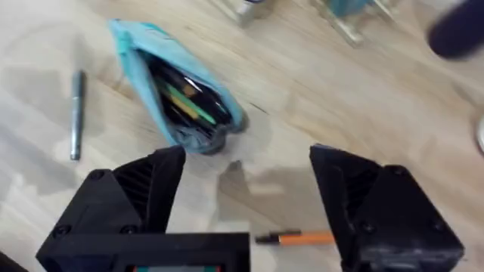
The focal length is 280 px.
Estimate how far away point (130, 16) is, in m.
0.454
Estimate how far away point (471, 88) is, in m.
0.402
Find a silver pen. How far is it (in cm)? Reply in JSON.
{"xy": [79, 75], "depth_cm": 43.4}
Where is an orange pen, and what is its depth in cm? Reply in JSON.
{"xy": [291, 237], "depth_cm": 37.6}
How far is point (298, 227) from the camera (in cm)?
38.8
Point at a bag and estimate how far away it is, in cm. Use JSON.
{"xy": [195, 110], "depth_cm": 38.3}
